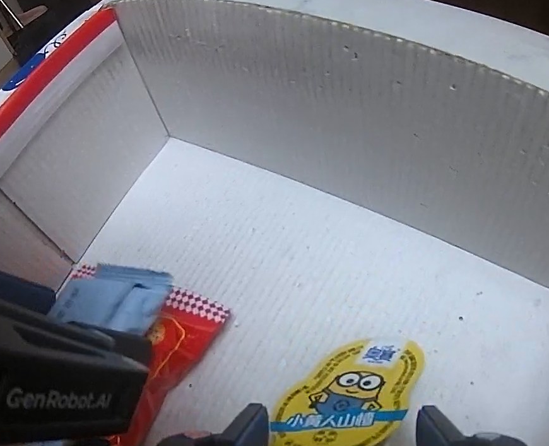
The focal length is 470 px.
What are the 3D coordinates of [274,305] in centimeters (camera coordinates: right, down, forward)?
(0.0, 4.0, 22.5)

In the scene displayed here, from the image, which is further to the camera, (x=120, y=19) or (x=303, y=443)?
(x=120, y=19)

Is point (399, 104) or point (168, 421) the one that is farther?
point (168, 421)

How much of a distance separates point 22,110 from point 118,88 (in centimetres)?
6.3

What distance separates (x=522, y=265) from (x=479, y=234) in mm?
27

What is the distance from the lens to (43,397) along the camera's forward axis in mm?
85

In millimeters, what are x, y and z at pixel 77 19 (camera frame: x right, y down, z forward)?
(-213, -223, 438)

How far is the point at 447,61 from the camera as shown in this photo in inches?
5.86

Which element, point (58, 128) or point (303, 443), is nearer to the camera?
point (303, 443)

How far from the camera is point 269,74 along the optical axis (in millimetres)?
205

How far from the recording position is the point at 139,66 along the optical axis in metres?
0.248

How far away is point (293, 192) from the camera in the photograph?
0.258m

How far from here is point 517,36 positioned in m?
0.311

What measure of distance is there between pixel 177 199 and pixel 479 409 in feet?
0.645

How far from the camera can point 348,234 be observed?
0.778 ft

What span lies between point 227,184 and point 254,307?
7.8cm

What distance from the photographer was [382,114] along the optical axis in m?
0.186
